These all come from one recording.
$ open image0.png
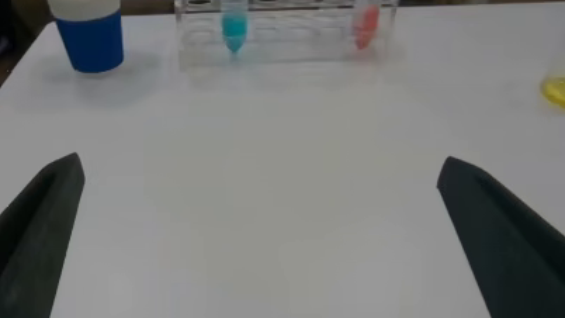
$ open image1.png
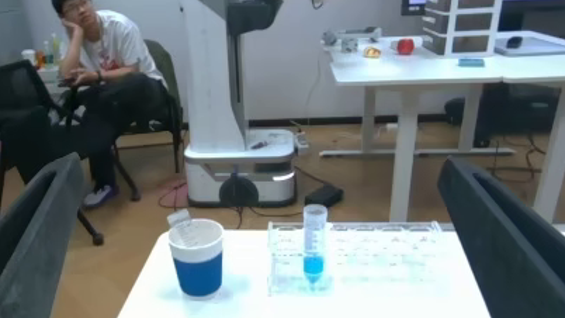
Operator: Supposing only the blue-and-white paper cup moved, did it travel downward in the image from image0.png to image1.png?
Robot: Yes
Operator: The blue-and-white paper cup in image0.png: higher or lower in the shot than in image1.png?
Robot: Higher
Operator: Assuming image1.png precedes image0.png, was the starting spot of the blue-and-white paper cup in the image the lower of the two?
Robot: Yes
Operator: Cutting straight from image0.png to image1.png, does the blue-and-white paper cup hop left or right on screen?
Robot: Right
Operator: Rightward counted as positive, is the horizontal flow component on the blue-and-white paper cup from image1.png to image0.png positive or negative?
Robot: Negative
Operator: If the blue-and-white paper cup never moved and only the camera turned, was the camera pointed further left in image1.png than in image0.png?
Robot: Yes
